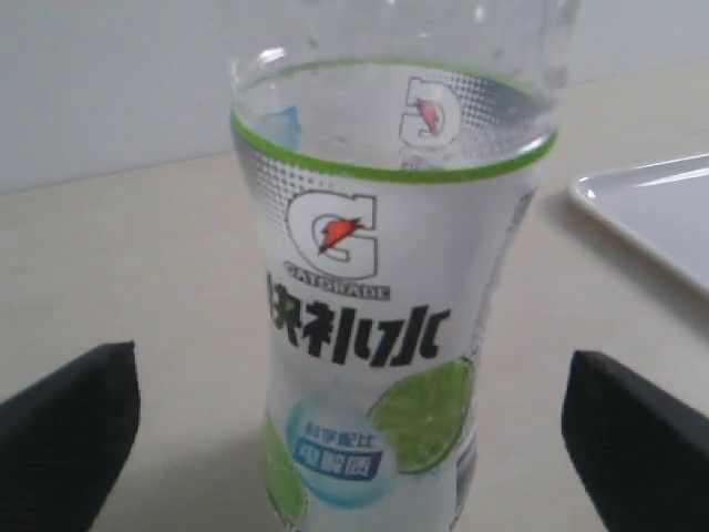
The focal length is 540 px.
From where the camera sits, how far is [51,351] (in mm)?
236

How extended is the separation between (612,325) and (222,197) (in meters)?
0.24

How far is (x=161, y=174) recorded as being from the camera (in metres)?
0.38

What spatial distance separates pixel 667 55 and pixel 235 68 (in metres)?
0.50

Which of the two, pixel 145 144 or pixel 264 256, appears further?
pixel 145 144

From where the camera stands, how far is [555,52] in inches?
20.12

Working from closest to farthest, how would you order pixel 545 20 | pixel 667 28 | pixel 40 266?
pixel 40 266 < pixel 545 20 < pixel 667 28

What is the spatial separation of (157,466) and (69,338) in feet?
0.27

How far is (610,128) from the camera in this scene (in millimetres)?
489

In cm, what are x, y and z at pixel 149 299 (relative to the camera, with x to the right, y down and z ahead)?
(-9.9, 2.8, 26.7)

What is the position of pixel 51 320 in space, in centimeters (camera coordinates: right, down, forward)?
(-13.8, 3.6, 25.2)

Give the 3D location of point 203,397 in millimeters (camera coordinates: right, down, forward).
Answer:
(-60, 62, 219)

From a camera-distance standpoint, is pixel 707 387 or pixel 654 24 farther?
pixel 654 24

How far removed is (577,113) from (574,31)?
77 millimetres

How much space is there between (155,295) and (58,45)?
0.17 m

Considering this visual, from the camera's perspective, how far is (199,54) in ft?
1.19

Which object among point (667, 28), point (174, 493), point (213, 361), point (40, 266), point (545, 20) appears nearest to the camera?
point (174, 493)

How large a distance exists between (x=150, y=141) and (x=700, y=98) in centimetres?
54.0

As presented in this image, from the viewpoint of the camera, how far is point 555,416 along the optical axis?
220 millimetres

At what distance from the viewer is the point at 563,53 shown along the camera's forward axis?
20.34 inches

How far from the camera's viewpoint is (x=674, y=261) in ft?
1.03

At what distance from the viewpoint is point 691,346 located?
258mm

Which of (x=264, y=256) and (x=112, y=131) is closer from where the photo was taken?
(x=264, y=256)
